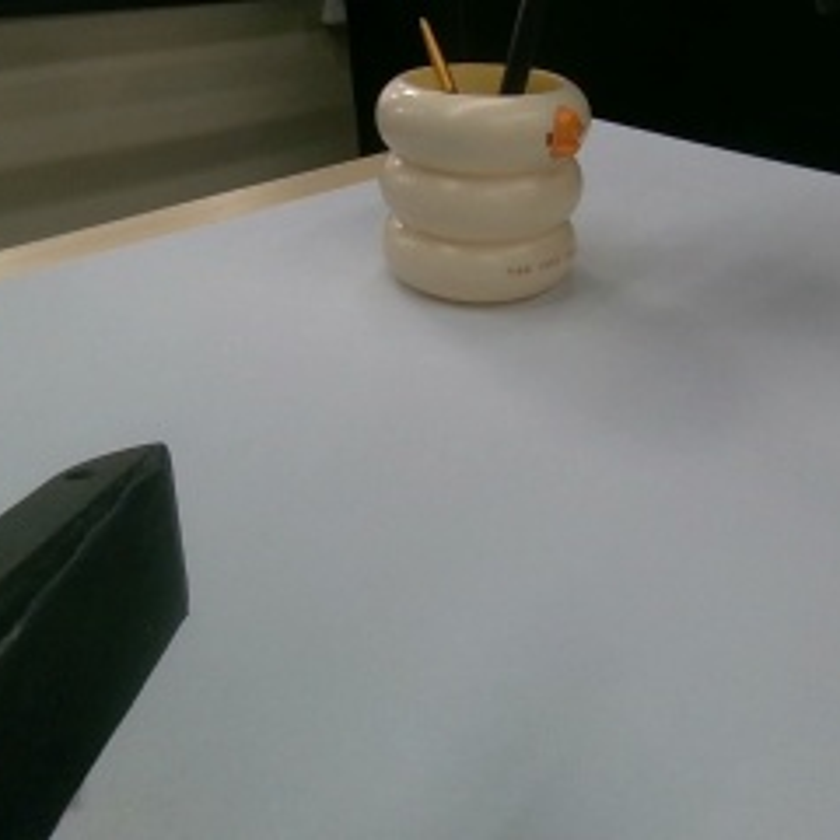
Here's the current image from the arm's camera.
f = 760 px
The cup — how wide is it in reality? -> Around 0.096 metres across.
